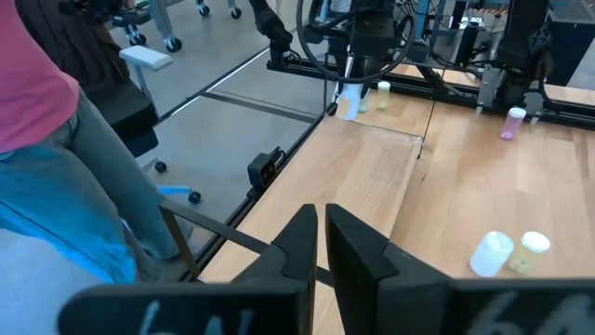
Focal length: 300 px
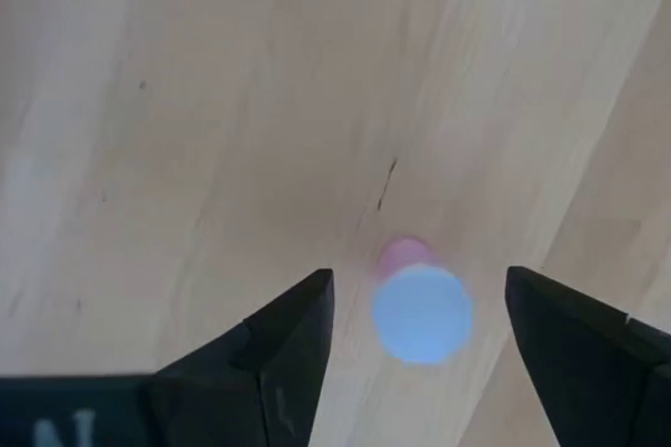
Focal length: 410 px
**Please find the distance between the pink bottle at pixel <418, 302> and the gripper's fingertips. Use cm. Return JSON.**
{"result_cm": 0.5}

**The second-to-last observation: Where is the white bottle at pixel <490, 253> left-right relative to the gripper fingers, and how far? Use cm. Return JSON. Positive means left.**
{"left_cm": -22.9}

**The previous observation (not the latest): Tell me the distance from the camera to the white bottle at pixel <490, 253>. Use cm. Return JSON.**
{"result_cm": 36.7}

